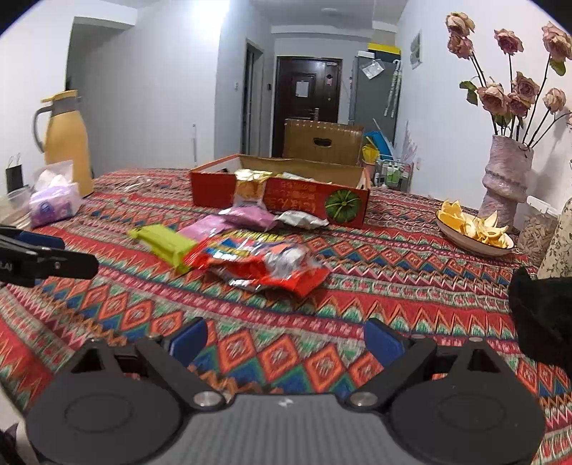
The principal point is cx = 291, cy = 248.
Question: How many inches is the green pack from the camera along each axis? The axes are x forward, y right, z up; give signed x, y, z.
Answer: (11.8, -5.6, 0.6)

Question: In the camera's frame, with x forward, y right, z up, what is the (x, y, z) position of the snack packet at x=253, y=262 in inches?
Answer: (10.3, -1.3, -0.2)

